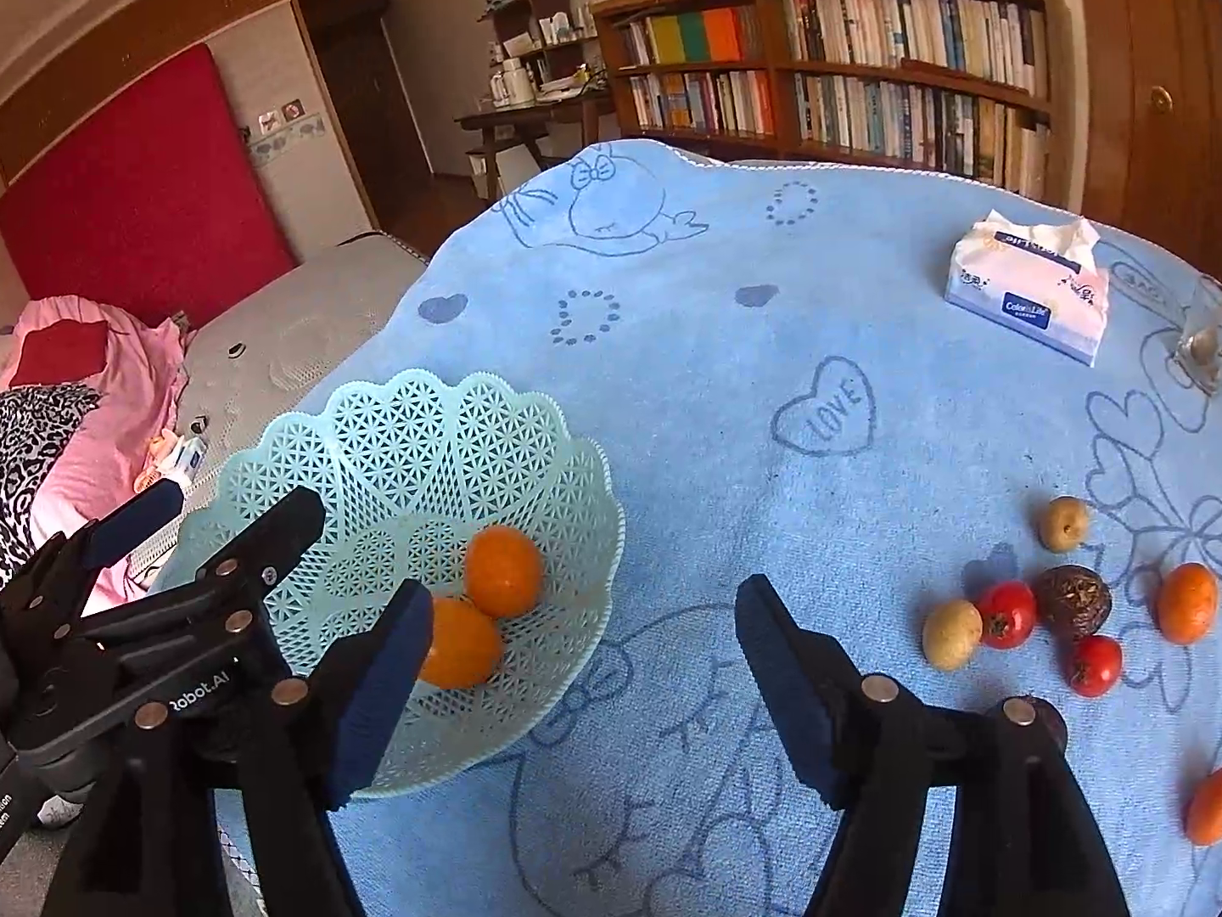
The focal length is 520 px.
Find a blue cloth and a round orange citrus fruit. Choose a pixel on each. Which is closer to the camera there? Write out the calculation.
Blue cloth: at (793, 411), depth ≈ 27.1 cm
Round orange citrus fruit: at (501, 556), depth ≈ 21.4 cm
Comparison: 21.4 < 27.1
Closer: round orange citrus fruit
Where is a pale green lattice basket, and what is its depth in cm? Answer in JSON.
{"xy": [412, 464], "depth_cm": 28.1}
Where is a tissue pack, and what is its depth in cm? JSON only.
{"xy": [1006, 284], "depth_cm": 25.5}
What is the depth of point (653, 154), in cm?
47.7
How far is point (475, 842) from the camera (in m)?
0.153
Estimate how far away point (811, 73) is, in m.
1.074
